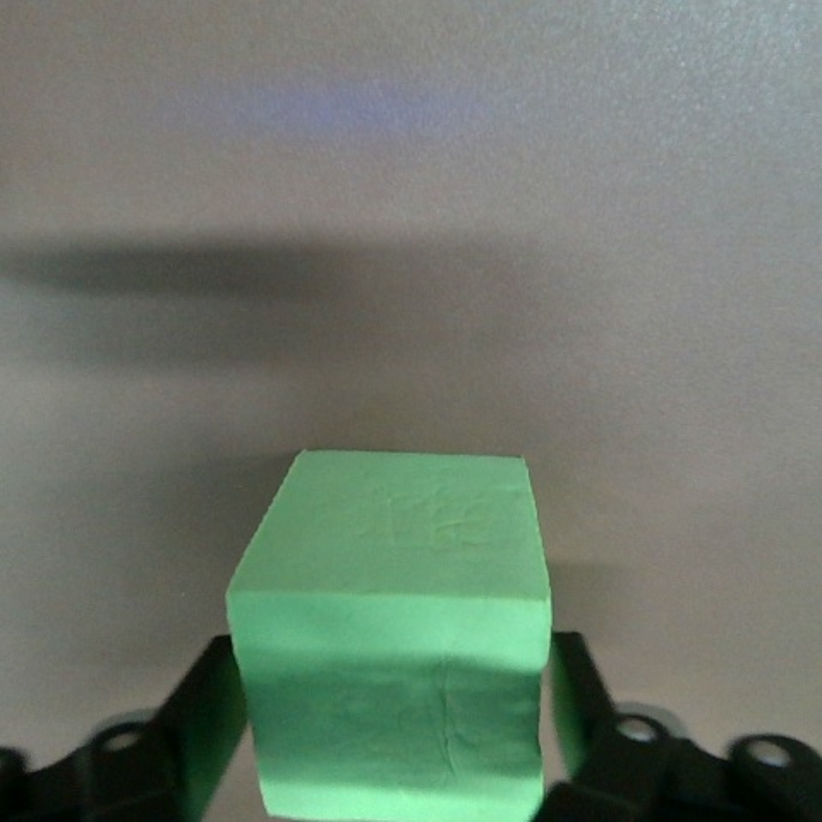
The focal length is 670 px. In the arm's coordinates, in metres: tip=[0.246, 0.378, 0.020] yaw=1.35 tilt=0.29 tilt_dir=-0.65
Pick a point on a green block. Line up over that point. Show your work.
Green block: pixel (386, 675)
Going straight down, the gripper lands at: (399, 654)
Error right in the image ~ 0.004 m
Error up in the image ~ 0.023 m (measured in the arm's xy plane; from this camera angle, the point appears below the landing spot)
Image right, in the arm's axes = (cos(yaw), sin(yaw)) = (cos(1.35), sin(1.35)) = (0.219, 0.976)
Image up, in the arm's axes = (-sin(yaw), cos(yaw)) = (-0.976, 0.219)
Move = error right * image right + error up * image up = 0.004 * (0.219, 0.976) + 0.023 * (-0.976, 0.219) = (-0.022, 0.009) m
Target = tip + move = (0.246, 0.378) + (-0.022, 0.009) = (0.224, 0.387) m
Distance to move = sqrt((-0.022)**2 + 0.009**2) = 0.024 m
Lined up already (within 0.02 m)? 0.024 >= 0.02, so no
